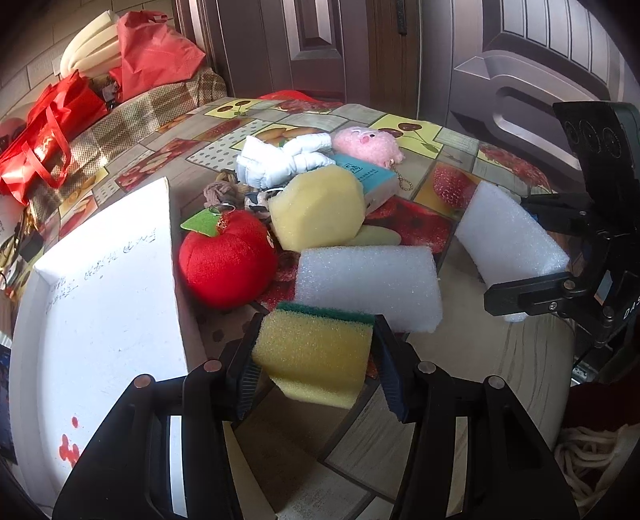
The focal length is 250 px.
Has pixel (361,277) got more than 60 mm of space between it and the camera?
Yes.
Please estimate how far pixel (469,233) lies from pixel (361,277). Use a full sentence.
A string stretched from pixel (469,233) to pixel (361,277) would measure 88 mm.
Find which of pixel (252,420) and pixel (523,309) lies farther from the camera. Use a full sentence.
Of pixel (252,420) and pixel (523,309), the one sitting further away is pixel (252,420).
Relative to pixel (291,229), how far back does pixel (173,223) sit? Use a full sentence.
Seen from the camera, pixel (173,223) lies further off than pixel (291,229) by about 26 mm.
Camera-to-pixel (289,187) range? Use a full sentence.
Along the camera's viewing axis, pixel (289,187) is 147 mm out.
